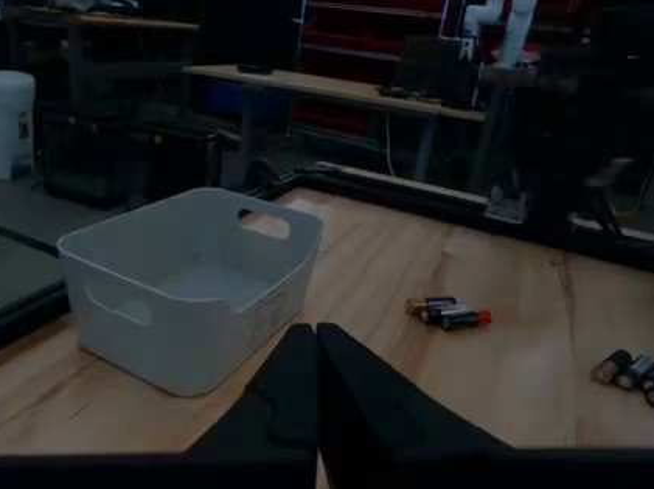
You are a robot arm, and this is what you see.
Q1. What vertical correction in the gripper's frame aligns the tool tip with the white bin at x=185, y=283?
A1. The TCP, moving up or down in the end effector's frame to center on the white bin at x=185, y=283, needs to go 12.8 centimeters down.

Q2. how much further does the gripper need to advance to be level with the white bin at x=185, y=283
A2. Measured along the approach axis, the fingertips are short of the white bin by 34.2 centimeters.

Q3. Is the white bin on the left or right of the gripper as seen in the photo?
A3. The lateral correction needed for the white bin is to the left.

